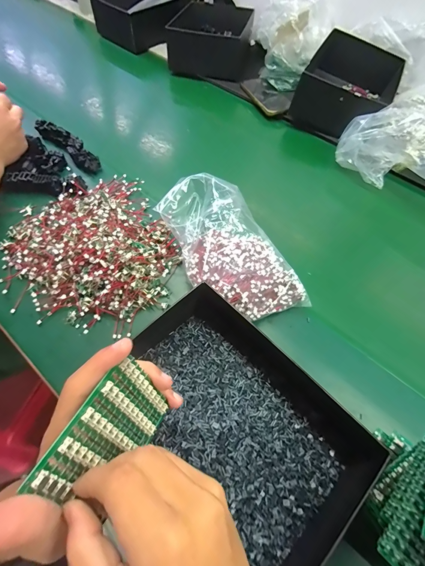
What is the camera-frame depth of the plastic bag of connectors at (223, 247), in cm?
39.2
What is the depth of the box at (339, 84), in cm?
64.8
